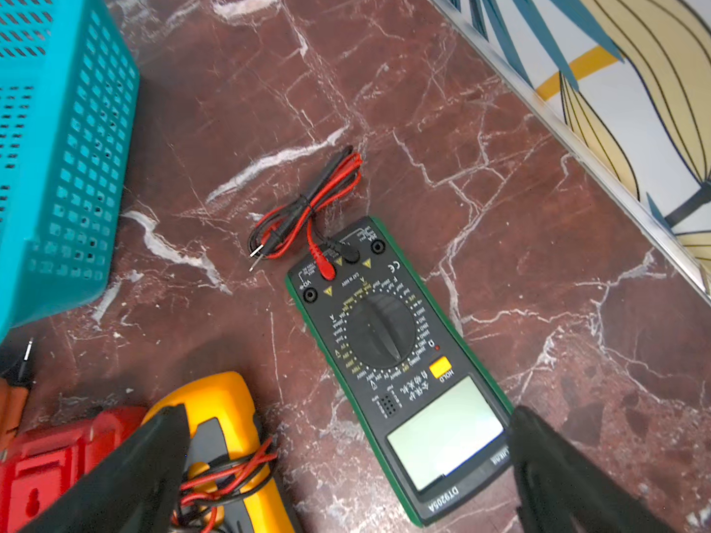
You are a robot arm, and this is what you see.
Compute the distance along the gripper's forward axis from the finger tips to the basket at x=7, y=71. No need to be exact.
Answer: Approx. 27 cm
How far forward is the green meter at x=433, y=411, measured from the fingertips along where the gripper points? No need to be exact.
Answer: Approx. 8 cm
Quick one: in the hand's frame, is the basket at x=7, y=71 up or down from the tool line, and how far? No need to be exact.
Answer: 8 cm up
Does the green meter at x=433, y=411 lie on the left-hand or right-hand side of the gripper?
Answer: Right
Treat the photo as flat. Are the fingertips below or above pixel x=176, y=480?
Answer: Above
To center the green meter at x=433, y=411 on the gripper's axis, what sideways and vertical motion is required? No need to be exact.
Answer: 6 cm right, 10 cm down
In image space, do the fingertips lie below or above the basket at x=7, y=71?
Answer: Below
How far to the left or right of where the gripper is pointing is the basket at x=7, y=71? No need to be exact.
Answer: 31 cm left
